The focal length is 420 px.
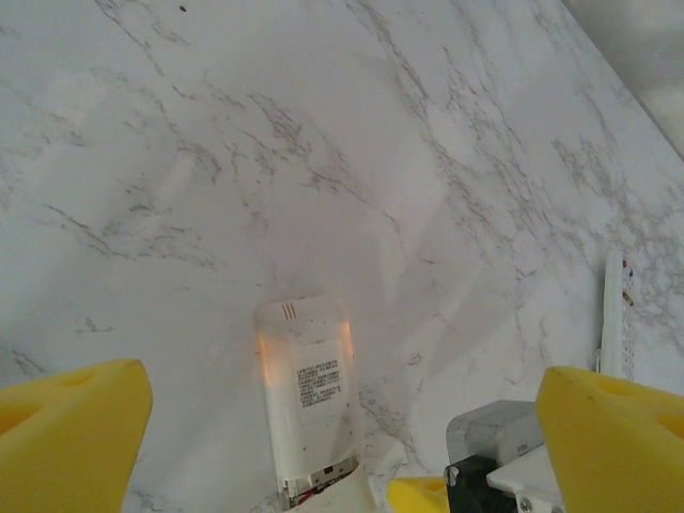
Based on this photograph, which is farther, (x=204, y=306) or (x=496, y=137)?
(x=496, y=137)

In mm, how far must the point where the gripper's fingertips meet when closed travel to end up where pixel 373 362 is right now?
184

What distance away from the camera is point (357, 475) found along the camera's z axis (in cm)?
24.4

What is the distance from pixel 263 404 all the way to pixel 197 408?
0.119 feet

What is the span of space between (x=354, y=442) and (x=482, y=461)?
0.396ft

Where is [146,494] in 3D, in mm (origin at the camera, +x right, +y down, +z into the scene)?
(-93, 115, 198)

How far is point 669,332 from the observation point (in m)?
0.502

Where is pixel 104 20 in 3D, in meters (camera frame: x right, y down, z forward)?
(-0.121, -0.119, 0.211)

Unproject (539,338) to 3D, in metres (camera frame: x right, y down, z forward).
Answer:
(0.176, 0.074, 0.368)

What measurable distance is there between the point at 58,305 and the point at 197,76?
0.139m

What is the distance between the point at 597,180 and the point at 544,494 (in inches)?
16.52

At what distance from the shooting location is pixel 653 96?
527 millimetres

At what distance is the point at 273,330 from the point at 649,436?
0.185 m

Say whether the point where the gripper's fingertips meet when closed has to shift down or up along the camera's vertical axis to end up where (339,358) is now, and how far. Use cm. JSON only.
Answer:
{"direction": "down", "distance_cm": 3.0}

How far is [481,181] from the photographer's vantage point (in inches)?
13.77

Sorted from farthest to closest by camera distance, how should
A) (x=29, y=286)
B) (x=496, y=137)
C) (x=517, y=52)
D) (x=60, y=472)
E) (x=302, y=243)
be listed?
(x=517, y=52)
(x=496, y=137)
(x=302, y=243)
(x=29, y=286)
(x=60, y=472)

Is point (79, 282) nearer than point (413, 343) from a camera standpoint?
Yes

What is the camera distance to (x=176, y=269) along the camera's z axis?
21.7 cm

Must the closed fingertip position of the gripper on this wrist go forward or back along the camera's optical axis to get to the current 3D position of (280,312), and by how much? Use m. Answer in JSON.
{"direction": "forward", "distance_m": 0.137}

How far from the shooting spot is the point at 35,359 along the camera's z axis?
18.2 centimetres

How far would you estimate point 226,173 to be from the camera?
0.774ft

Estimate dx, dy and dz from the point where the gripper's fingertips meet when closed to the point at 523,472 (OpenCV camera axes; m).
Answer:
(0.056, 0.038, 0.034)

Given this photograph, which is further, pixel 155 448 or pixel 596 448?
pixel 155 448

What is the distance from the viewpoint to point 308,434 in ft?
0.740

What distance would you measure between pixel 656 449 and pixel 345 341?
19.1 centimetres

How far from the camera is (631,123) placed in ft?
1.668

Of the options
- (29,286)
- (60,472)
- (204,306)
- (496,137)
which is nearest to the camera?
(60,472)
